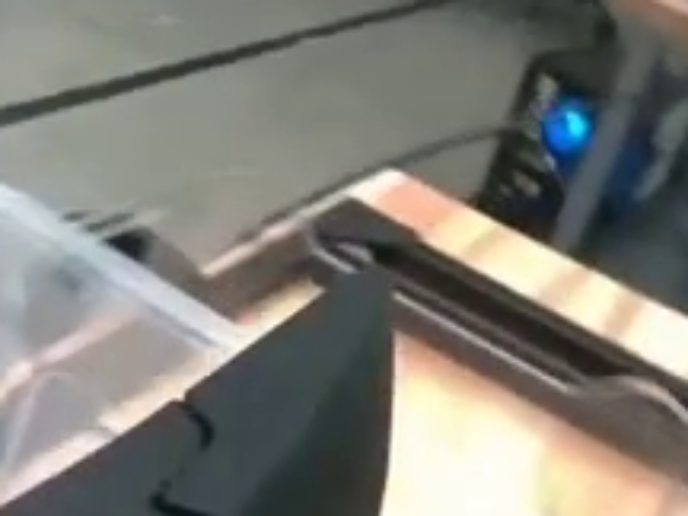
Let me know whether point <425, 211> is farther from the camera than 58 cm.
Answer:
yes
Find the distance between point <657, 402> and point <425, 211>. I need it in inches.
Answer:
9.0
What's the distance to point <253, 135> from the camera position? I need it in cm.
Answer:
274.7
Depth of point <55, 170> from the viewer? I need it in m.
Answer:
2.335
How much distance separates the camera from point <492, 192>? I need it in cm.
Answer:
256.1
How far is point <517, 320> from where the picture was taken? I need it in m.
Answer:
0.648
